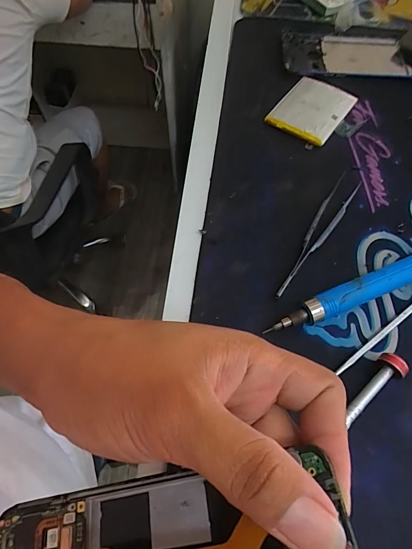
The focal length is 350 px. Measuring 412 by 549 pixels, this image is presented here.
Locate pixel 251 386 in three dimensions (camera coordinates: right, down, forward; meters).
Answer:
(0.020, 0.048, 0.149)

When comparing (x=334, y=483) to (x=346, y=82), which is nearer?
(x=334, y=483)

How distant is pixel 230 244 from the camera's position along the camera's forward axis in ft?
0.909

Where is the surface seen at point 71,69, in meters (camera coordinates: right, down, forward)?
(-0.463, -0.710, 1.202)

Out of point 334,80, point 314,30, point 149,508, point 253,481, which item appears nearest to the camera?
point 253,481

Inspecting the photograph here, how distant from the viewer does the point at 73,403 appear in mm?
128

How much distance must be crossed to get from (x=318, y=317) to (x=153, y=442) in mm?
158

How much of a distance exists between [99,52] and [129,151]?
1.751 feet

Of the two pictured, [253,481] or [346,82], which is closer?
[253,481]

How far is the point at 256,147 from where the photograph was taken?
12.70 inches

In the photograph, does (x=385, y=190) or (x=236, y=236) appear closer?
(x=236, y=236)

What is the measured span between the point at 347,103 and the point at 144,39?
2.880ft

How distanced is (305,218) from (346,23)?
0.943ft

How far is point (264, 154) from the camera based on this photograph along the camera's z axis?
316mm

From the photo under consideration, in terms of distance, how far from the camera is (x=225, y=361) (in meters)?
0.144

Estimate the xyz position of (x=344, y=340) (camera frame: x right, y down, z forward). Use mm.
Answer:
(98, 46, 245)

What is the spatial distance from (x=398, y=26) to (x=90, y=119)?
2.866 ft

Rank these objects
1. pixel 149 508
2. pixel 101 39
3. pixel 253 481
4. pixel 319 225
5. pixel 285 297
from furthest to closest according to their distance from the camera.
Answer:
pixel 101 39 → pixel 319 225 → pixel 285 297 → pixel 149 508 → pixel 253 481

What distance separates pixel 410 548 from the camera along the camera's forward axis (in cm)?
19.2

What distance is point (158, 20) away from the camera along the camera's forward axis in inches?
37.31

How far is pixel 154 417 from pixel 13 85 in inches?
37.12

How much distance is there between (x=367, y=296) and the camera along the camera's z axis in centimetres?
24.8

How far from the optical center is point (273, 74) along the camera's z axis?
37.0 cm
